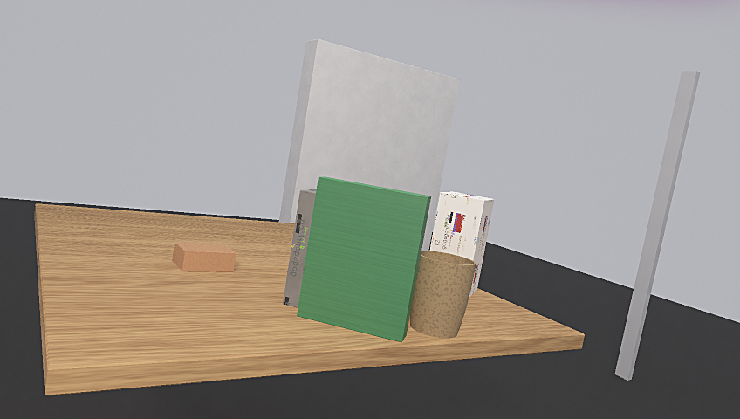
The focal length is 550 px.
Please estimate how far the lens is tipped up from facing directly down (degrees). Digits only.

84

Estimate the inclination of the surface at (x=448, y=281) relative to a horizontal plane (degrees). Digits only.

89

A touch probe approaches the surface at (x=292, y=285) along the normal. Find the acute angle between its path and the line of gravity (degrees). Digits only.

90

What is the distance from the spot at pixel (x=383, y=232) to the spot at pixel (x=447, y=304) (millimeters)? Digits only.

152

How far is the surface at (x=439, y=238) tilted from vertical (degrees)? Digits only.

0

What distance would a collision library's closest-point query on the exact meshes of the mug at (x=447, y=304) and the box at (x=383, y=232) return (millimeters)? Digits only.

27

